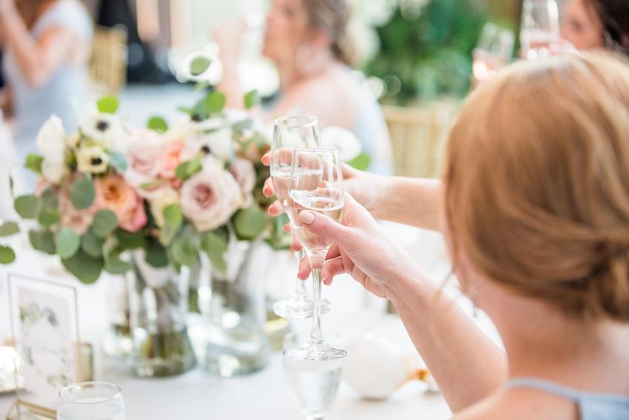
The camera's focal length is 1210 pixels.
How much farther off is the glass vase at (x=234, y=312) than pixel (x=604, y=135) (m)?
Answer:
about 0.54 m
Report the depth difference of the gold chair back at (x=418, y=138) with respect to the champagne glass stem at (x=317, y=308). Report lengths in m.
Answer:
about 1.65 m
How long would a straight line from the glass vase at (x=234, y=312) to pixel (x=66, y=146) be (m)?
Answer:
about 0.31 m
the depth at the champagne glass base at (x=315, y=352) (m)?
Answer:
about 1.30 m
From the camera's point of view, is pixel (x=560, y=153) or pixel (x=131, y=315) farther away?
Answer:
pixel (x=131, y=315)
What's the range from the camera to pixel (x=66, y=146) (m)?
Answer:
about 1.54 m
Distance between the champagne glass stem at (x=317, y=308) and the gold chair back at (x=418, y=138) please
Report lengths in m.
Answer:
about 1.69 m
